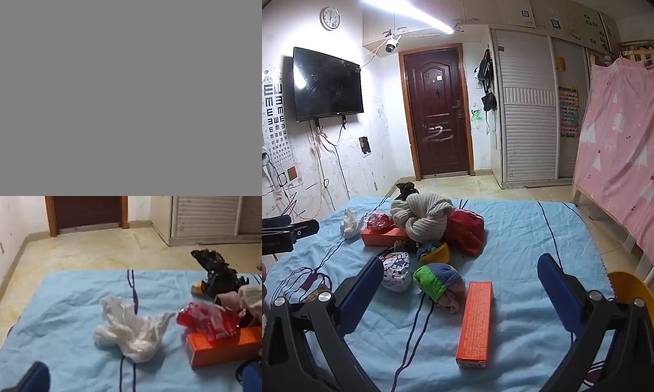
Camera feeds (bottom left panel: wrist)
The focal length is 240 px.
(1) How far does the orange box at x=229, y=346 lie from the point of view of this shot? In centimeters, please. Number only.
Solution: 20.9
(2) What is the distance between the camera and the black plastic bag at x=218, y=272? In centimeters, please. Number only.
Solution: 26.7
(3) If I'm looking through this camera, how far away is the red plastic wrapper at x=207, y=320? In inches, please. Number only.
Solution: 8.6
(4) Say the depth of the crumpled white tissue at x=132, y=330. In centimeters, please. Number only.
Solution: 22.8
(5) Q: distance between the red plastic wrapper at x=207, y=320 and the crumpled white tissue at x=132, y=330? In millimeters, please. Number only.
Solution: 73
